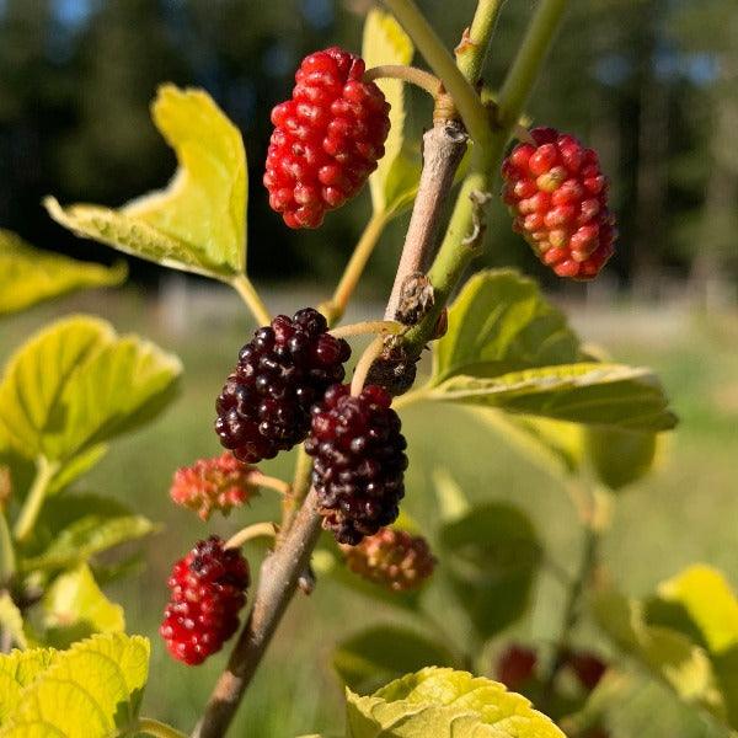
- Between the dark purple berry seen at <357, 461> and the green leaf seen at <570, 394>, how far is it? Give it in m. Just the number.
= 0.058
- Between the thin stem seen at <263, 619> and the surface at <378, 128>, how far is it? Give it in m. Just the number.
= 0.074
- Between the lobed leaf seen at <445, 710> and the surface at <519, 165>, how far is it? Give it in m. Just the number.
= 0.078
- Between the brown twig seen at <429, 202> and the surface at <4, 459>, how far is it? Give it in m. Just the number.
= 0.136
